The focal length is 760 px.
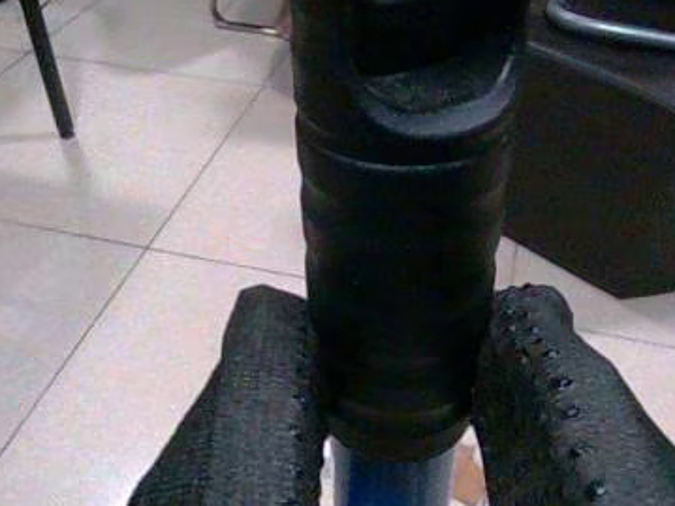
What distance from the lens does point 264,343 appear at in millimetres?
85

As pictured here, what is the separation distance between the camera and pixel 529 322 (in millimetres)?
87

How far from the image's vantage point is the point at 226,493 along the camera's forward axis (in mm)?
62

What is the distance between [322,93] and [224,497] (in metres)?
0.037

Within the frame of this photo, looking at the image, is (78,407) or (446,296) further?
(78,407)

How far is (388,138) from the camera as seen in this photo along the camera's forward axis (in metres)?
0.071

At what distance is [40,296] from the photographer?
1.055 m

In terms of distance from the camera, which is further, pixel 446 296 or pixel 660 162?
pixel 660 162

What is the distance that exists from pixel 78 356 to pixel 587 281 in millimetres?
705

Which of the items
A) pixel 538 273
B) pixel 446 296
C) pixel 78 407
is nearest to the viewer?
pixel 446 296

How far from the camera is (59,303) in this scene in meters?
1.043

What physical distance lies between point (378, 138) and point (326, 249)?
0.054ft

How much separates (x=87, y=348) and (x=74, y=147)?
1.601 ft

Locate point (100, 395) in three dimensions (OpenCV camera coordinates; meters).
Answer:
(-0.287, 0.174, 0.928)

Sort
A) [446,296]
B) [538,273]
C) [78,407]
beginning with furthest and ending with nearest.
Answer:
1. [538,273]
2. [78,407]
3. [446,296]

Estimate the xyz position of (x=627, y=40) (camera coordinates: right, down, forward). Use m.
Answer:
(0.373, -0.273, 0.966)

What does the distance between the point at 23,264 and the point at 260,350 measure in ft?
3.655

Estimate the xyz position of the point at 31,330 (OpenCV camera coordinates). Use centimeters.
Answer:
(-40.3, 10.1, 100.7)

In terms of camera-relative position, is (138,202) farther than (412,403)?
Yes

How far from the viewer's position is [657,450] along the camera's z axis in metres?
0.064

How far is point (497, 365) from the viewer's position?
0.089m

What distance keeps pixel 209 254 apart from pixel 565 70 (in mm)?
555

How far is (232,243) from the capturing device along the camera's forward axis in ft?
3.740
